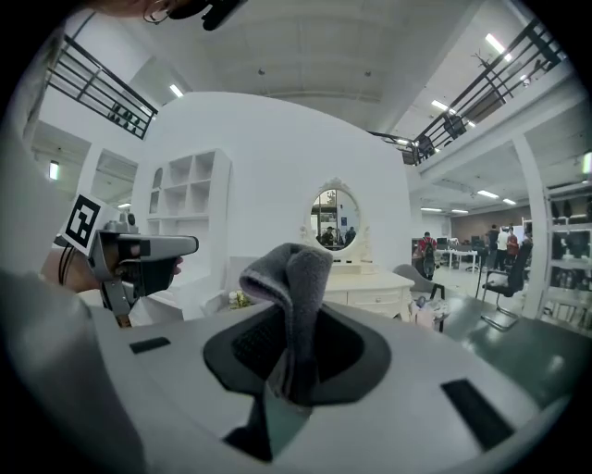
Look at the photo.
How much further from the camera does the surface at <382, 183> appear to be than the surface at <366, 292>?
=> 0.43m.
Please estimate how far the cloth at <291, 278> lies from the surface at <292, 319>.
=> 0.03m.
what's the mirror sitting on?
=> The mirror is on top of a white vanity table with drawers.
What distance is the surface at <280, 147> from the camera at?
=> 1.31m.
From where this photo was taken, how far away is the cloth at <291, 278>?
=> 0.10m.
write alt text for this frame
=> Fisheye wrist view of a gripper holding a folded grey cloth, with a white dressing table and a large open workspace behind.
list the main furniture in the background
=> white shelf unit, vanity table, chairs, desks
